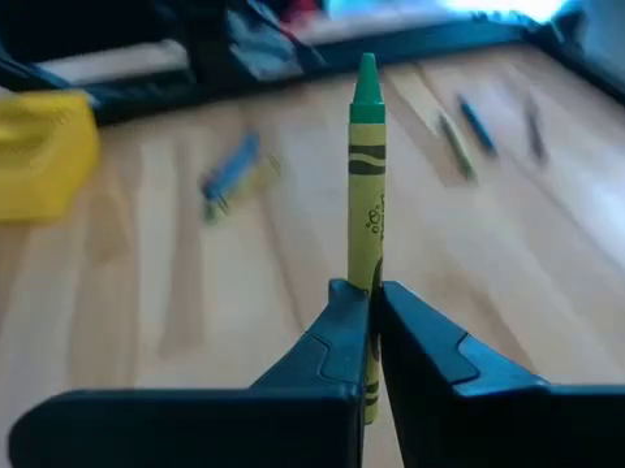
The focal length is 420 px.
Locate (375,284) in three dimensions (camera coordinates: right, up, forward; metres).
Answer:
(0.015, -0.012, 0.100)

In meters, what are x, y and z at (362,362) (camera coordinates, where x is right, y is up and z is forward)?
(0.008, -0.020, 0.067)

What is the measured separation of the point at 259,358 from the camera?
0.25 metres

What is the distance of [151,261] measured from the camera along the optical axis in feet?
1.03

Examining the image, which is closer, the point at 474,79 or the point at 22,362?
the point at 22,362

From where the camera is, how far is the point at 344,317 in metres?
0.08

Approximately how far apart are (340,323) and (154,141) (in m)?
0.39

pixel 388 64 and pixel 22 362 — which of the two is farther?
pixel 388 64

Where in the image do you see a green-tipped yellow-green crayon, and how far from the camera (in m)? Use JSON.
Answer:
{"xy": [365, 181], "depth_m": 0.094}

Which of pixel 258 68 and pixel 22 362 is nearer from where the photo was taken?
pixel 22 362

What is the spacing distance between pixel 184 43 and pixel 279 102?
105mm

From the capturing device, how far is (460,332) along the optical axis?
2.96 inches

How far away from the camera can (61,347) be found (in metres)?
0.27

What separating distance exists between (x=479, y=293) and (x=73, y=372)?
0.25 m

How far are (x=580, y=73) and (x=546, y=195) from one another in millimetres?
203

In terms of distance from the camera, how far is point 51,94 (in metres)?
0.43

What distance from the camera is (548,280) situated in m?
0.27

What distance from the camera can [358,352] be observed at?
68 millimetres
